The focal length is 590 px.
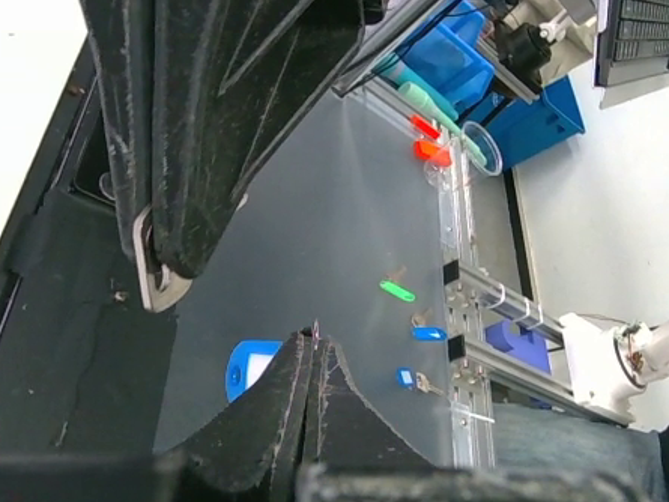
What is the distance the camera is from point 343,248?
722 mm

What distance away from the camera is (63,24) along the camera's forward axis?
581 millimetres

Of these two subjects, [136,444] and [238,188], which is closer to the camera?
[238,188]

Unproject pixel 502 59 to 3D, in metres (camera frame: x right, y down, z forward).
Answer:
(0.390, -0.443, 1.387)

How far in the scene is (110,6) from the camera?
0.11 meters

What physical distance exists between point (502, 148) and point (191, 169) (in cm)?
282.2

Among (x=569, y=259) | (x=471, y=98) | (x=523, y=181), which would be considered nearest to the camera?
(x=471, y=98)

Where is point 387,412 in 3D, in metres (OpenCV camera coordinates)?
(0.059, 0.181, 0.654)

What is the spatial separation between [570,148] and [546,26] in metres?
1.49

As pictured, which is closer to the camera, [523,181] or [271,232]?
[271,232]

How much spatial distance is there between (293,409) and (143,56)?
0.227ft

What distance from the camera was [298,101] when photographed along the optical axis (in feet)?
0.47

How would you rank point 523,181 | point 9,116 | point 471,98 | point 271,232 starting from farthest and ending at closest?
point 523,181
point 471,98
point 271,232
point 9,116

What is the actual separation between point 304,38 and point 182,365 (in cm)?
41.6

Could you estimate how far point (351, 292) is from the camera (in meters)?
0.70

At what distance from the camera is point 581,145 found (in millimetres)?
2669

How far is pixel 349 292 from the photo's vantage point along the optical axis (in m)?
0.70

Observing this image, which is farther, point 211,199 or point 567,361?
point 567,361

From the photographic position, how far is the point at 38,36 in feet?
1.82

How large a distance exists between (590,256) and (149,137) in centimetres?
257.0

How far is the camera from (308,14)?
14.6 cm

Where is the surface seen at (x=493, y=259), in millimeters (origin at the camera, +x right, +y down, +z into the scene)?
(698, 38, 2592)

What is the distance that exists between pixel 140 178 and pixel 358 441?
66 millimetres
